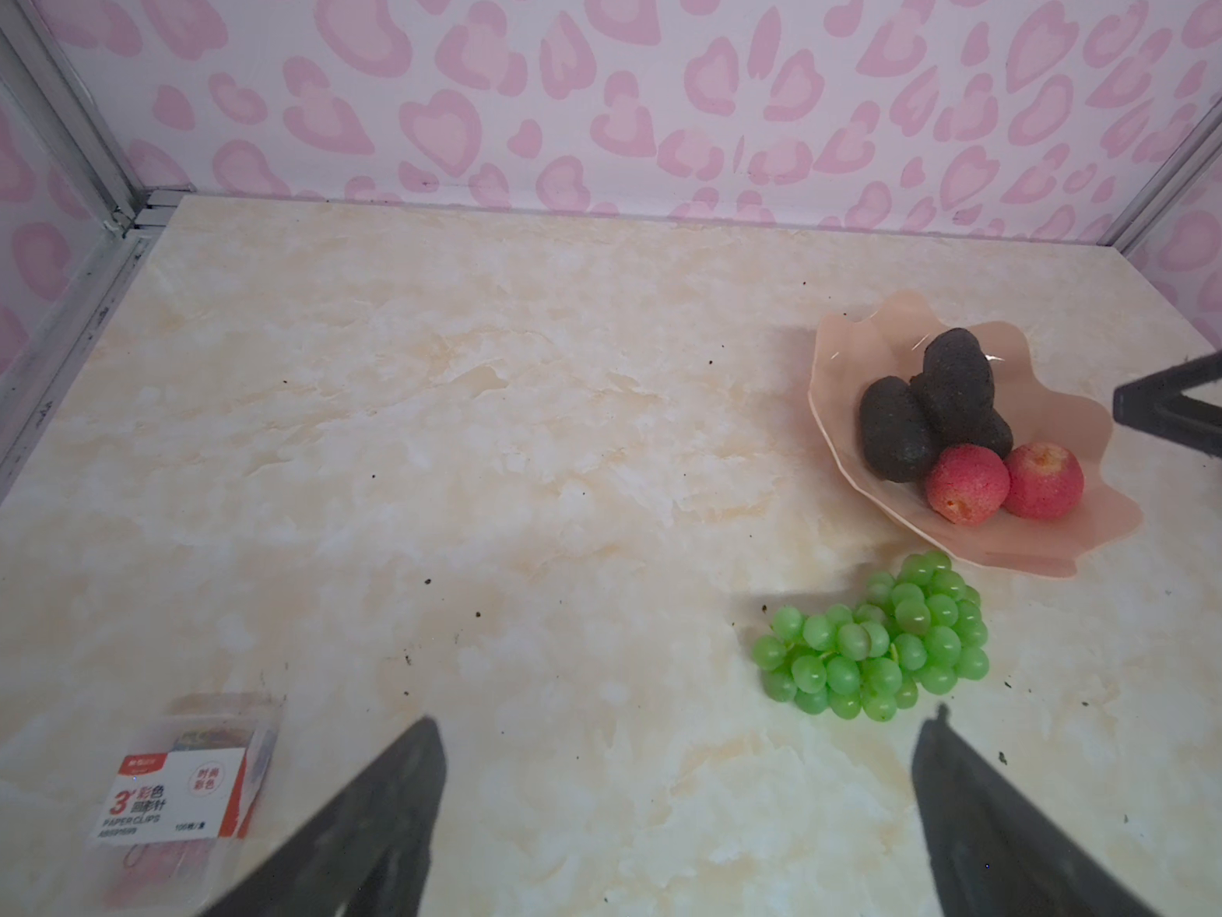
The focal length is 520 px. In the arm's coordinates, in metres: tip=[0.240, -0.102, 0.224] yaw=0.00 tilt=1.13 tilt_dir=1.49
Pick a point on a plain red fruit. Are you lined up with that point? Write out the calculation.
Plain red fruit: at (966, 479)
Spot straight below the gripper: (597, 839)
Error right in the picture ≈ 0.239 m
Error up in the picture ≈ 0.194 m
Picture right, in the arm's axes = (cos(yaw), sin(yaw)) = (cos(0.00), sin(0.00)) = (1.000, 0.000)
Picture up, in the arm's axes = (-sin(yaw), cos(yaw)) = (0.000, 1.000)
Move = error right × picture right + error up × picture up = 0.239 × (1.000, 0.000) + 0.194 × (0.000, 1.000) = (0.239, 0.194) m
Target = tip + move = (0.240, -0.102) + (0.239, 0.194) = (0.479, 0.092) m
Length of the move = √(0.239² + 0.194²) = 0.308 m
Lined up (within 0.02 m)? 0.308 ≥ 0.02, so no
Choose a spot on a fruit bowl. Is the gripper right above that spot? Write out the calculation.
Fruit bowl: at (872, 349)
Spot straight below the gripper: (597, 839)
Error right in the picture ≈ 0.208 m
Error up in the picture ≈ 0.328 m
Picture right, in the arm's axes = (cos(yaw), sin(yaw)) = (cos(0.00), sin(0.00)) = (1.000, 0.000)
Picture up, in the arm's axes = (-sin(yaw), cos(yaw)) = (0.000, 1.000)
Move = error right × picture right + error up × picture up = 0.208 × (1.000, 0.000) + 0.328 × (0.000, 1.000) = (0.208, 0.328) m
Target = tip + move = (0.240, -0.102) + (0.208, 0.328) = (0.448, 0.226) m
Length of the move = √(0.208² + 0.328²) = 0.388 m
Lined up (within 0.02 m)? 0.388 ≥ 0.02, so no
